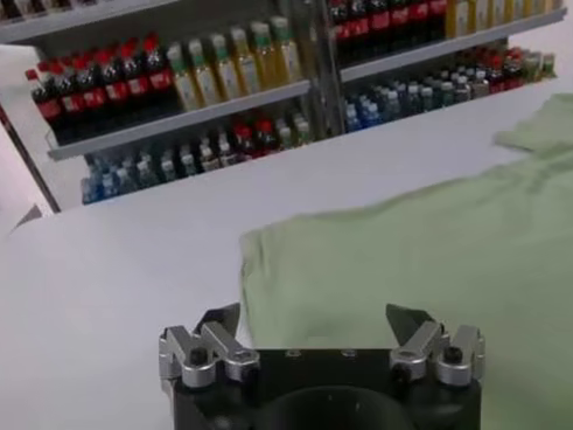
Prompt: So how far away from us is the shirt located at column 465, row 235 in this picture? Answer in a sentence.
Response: Relative to the camera, the shirt located at column 465, row 235 sits at a depth of 32.7 cm.

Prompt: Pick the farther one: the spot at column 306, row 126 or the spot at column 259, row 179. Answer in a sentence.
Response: Comparing the spot at column 259, row 179 and the spot at column 306, row 126, the more distant object is the spot at column 306, row 126.

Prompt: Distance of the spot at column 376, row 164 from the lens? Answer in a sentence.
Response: The picture puts the spot at column 376, row 164 at a depth of 48.0 cm.

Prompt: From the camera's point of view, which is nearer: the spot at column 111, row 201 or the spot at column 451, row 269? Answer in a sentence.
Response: Looking at the spot at column 111, row 201 and the spot at column 451, row 269, the camera sits closer to the spot at column 451, row 269.

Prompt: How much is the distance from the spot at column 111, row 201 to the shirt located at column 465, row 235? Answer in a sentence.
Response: Measured point to point, the spot at column 111, row 201 and the shirt located at column 465, row 235 are 45.8 cm apart.

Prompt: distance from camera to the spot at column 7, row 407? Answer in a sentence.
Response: The spot at column 7, row 407 sits 27.0 cm from the camera.

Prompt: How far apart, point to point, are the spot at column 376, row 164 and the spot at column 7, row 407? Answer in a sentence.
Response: The spot at column 376, row 164 and the spot at column 7, row 407 sit about 42.4 cm from each other.

